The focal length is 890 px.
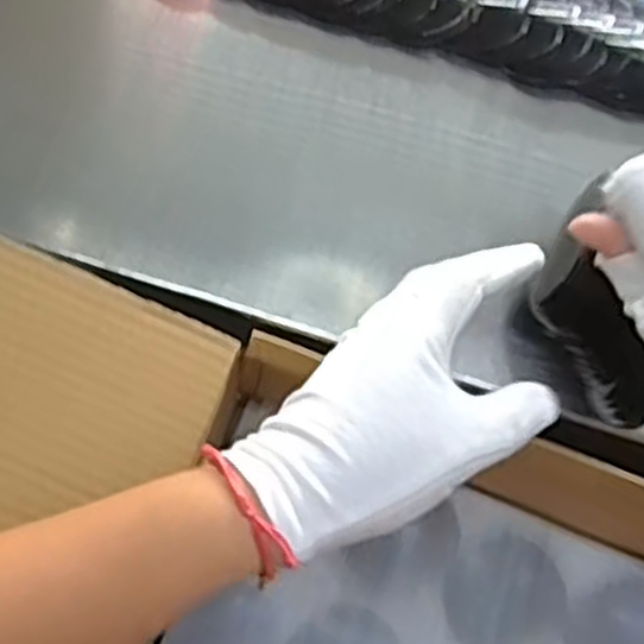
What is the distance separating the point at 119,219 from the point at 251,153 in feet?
0.246

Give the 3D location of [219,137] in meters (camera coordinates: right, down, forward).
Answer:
(-0.053, -0.095, 0.444)

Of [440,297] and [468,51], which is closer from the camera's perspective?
[440,297]

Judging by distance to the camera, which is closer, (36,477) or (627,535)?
(36,477)

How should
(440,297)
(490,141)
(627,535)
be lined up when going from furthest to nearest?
(627,535) > (490,141) > (440,297)

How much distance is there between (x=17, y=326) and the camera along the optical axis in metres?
0.374

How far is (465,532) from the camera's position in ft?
1.694

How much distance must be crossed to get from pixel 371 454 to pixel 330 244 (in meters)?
0.149

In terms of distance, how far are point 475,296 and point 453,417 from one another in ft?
0.166

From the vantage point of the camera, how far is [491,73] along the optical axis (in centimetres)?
47.6

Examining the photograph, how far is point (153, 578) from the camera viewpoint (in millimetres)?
295

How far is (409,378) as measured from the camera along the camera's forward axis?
32.8 cm

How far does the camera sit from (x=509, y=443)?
334mm

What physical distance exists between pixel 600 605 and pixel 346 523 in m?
0.267

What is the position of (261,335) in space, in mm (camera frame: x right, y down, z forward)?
(-29, 5, 412)

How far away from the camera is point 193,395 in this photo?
0.392m

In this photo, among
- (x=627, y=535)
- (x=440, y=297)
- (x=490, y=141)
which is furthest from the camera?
(x=627, y=535)

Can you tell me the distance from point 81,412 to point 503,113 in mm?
262

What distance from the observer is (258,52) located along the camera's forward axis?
45.8 cm

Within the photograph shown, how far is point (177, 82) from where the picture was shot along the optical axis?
45.0 cm

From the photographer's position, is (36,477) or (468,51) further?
(468,51)

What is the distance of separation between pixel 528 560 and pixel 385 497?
23.6 centimetres

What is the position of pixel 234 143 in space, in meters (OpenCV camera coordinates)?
(-0.045, -0.092, 0.444)
